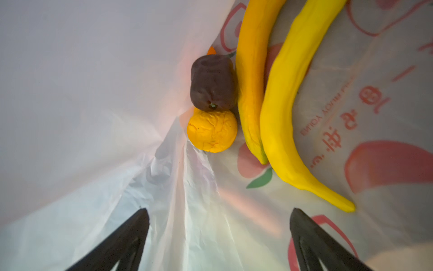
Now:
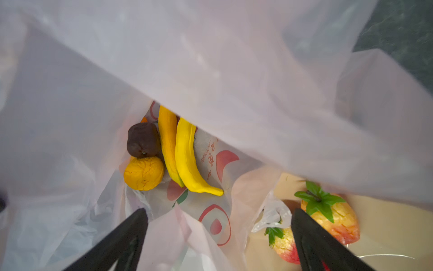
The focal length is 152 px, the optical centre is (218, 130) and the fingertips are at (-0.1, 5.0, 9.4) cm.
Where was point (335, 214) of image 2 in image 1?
out of view
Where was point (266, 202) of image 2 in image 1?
out of view
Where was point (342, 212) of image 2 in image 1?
out of view
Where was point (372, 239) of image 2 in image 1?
out of view
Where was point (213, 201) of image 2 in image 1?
[323, 209]
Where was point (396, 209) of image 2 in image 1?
out of view
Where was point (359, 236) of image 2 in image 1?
out of view
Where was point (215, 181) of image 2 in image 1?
[335, 179]
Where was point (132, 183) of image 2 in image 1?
[198, 141]
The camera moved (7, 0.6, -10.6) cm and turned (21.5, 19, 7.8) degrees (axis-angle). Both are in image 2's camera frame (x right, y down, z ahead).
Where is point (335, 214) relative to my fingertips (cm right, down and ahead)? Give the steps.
Same point in image 1: out of view, so can't triangulate
Estimated depth: about 16.2 cm
Right of the camera: about 12.5 cm
Down from the camera: about 8.3 cm
Offset = (right, down, depth) - fingertips = (12.5, 8.3, 16.2) - (-0.1, 5.0, 9.4) = (12.6, 3.3, 6.8) cm
Between the fingers? no
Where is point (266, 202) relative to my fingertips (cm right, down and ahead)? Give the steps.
Same point in image 1: out of view, so can't triangulate
Estimated depth: about 14.1 cm
Right of the camera: about 4.5 cm
Down from the camera: about 6.2 cm
Offset = (right, down, depth) - fingertips = (4.5, 6.2, 14.1) - (-0.1, 5.0, 9.4) = (4.6, 1.2, 4.7) cm
Between the fingers? no
